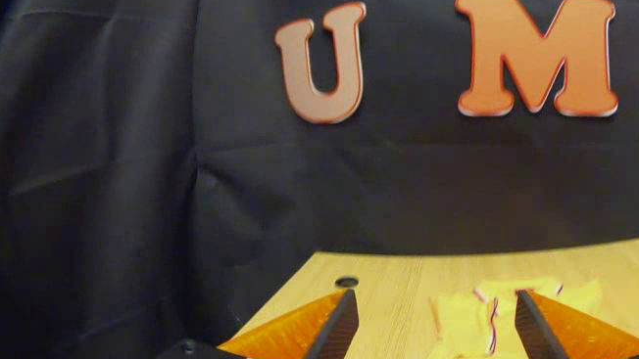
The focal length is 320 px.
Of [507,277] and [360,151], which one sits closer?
[507,277]

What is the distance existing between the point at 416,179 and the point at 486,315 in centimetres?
37.9

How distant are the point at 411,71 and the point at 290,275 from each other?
68.7cm

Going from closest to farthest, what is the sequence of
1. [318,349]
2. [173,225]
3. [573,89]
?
[318,349] < [573,89] < [173,225]

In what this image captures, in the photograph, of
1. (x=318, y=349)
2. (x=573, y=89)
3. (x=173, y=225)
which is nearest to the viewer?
(x=318, y=349)

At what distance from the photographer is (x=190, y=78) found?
0.83 m

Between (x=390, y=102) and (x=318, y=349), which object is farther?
(x=390, y=102)

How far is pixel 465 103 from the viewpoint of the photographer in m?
0.59

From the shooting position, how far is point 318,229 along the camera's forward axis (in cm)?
82.7

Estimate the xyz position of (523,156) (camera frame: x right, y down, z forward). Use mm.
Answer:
(448, -57, 585)

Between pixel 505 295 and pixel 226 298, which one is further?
pixel 226 298

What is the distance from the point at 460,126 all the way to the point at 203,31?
803 mm

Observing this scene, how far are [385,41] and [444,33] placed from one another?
5.34 inches

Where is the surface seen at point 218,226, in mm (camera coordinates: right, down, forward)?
(-295, 148, 853)

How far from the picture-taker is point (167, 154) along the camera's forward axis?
75.7 centimetres

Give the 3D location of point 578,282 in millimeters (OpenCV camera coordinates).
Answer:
(483, 254, 432)

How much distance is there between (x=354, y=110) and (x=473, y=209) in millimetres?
389

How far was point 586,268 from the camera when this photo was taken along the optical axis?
46.3 cm

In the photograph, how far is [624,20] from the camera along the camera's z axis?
358mm

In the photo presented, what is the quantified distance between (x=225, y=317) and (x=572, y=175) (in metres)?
1.04

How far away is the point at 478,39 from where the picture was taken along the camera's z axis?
0.54 meters

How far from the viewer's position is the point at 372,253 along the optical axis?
0.79 metres

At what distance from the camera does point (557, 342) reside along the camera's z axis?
73 millimetres
